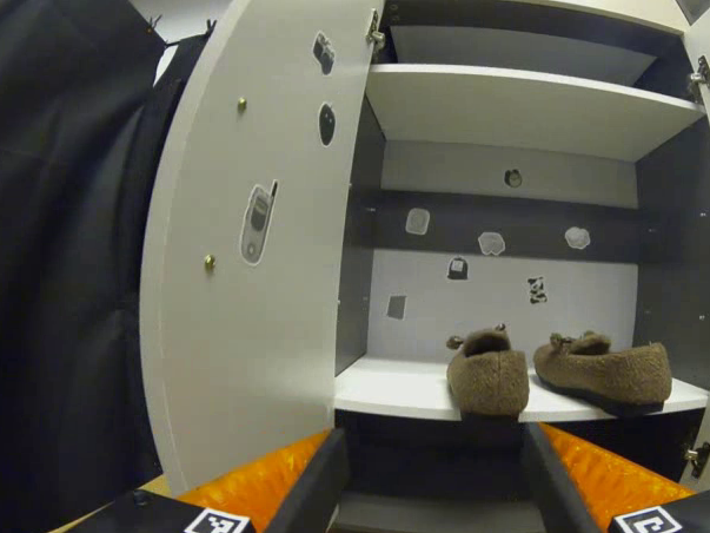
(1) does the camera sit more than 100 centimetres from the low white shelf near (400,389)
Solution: No.
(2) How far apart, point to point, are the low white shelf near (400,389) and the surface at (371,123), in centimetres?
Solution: Approximately 42.8 centimetres.
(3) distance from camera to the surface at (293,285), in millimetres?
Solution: Approximately 281 millimetres.
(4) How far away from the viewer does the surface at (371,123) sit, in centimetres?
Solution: Approximately 52.9 centimetres.
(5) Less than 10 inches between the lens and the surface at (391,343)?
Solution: No.
